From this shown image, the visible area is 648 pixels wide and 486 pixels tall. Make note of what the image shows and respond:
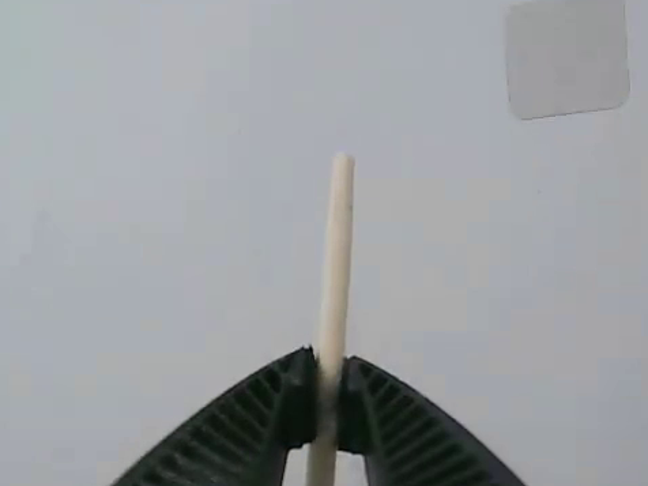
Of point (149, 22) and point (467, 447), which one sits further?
point (149, 22)

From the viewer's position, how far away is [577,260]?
0.30 metres

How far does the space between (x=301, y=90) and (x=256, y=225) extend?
80mm

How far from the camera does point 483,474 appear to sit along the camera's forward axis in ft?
0.29

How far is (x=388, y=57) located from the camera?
335mm

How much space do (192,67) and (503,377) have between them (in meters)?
0.25

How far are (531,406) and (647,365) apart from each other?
0.06 meters

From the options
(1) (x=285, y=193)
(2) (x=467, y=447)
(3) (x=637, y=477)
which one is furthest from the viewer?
(1) (x=285, y=193)

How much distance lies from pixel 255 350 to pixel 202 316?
39 millimetres

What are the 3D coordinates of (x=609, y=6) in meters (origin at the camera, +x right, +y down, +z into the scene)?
(0.140, -0.117, 0.294)

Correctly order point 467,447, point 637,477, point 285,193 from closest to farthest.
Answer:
point 467,447 → point 637,477 → point 285,193

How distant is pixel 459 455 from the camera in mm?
93

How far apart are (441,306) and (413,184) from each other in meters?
0.07

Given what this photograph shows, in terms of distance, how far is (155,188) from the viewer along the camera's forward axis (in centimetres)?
37.7

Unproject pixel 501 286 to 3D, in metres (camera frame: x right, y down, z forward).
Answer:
(0.092, 0.023, 0.313)

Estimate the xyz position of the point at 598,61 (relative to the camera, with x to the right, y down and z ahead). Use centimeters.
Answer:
(13.7, -9.0, 29.8)

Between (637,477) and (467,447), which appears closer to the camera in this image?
(467,447)

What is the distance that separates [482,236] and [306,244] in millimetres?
96

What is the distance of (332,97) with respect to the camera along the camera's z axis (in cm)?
34.3

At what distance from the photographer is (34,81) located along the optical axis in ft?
1.34

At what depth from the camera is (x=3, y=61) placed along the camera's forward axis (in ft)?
1.37

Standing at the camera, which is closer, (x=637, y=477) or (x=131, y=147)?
(x=637, y=477)

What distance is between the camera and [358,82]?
0.34 metres
